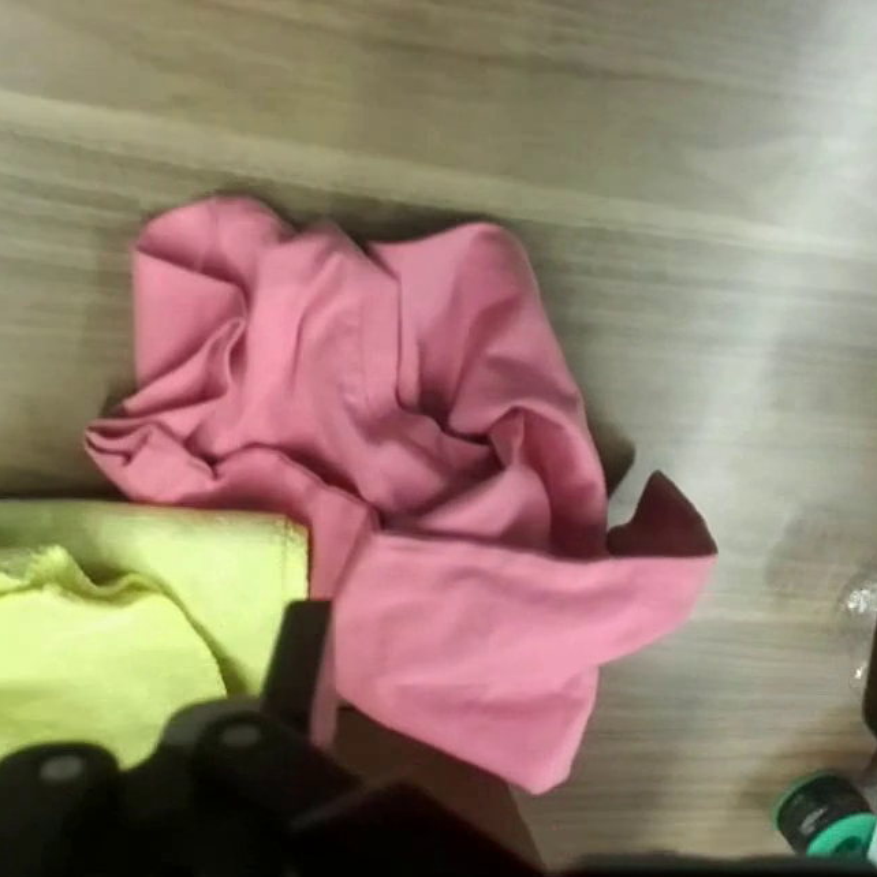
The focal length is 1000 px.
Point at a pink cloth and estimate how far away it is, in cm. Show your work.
Location: (354, 405)
Opposite edges: (161, 217), (626, 654)
Span in pixels = sqrt((626 - 161)^2 + (654 - 217)^2) = 638 px
Physical span: about 20.6 cm
Depth = focal length * physical span / span in pixels = 1000 * 20.6 / 638 = 32.3 cm
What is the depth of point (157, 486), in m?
0.33
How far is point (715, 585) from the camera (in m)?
0.45
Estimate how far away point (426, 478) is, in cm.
32.6
